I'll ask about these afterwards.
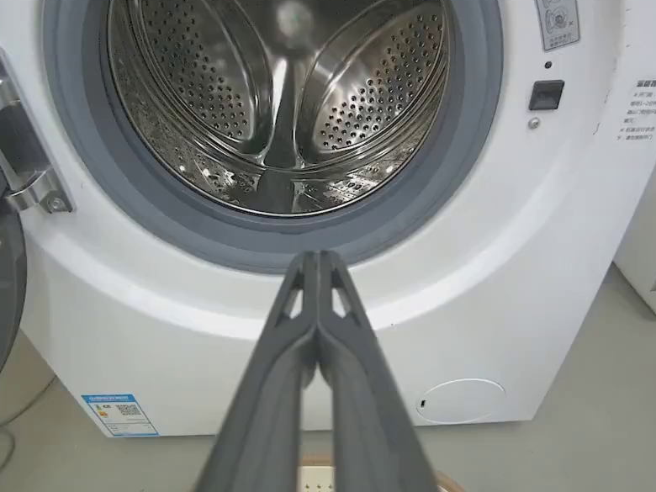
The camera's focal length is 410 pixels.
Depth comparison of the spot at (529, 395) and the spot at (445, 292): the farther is the spot at (529, 395).
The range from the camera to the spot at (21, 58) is 29 centimeters.
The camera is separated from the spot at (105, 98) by 35 centimeters.
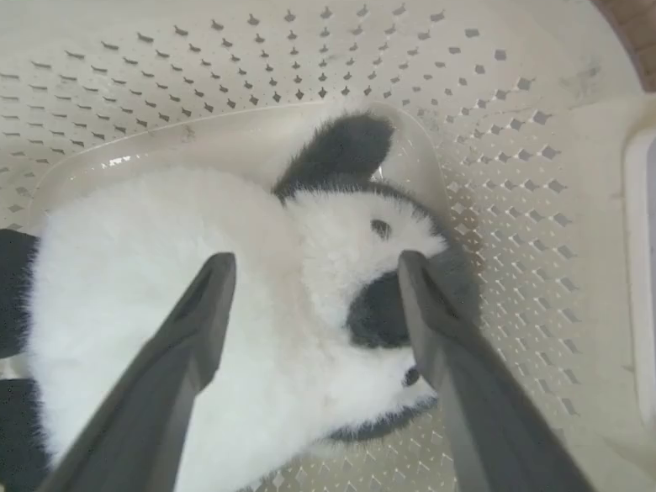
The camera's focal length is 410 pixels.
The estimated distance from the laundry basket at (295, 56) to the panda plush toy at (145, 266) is 11 centimeters.
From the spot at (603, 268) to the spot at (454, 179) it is 10 centimeters.
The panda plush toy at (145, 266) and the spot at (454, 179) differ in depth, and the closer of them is the panda plush toy at (145, 266).
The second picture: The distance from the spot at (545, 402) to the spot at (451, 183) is 12 centimeters.
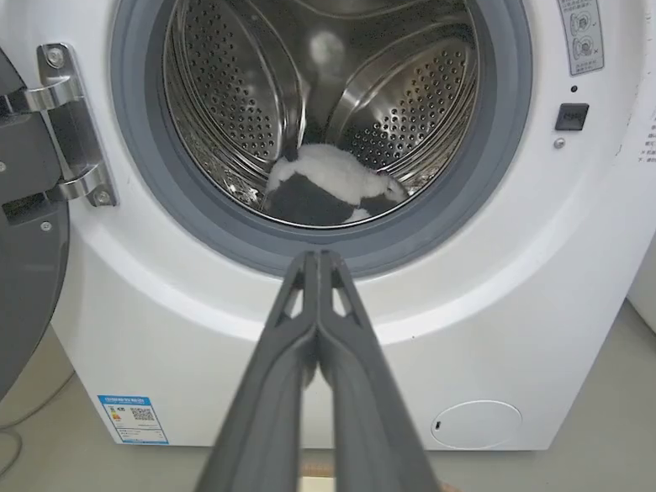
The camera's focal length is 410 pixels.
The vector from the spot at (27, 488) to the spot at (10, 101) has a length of 56 centimeters.
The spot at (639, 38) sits 29 centimeters from the camera.
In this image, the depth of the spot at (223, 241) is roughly 41 centimeters.
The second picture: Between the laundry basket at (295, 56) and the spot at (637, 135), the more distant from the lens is the laundry basket at (295, 56).
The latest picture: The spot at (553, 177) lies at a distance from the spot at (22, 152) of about 43 centimeters.
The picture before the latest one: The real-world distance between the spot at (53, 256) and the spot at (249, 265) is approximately 7 centimeters.
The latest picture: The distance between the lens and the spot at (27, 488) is 57 centimeters.
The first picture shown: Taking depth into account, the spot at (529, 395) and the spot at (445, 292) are 24 centimeters apart.
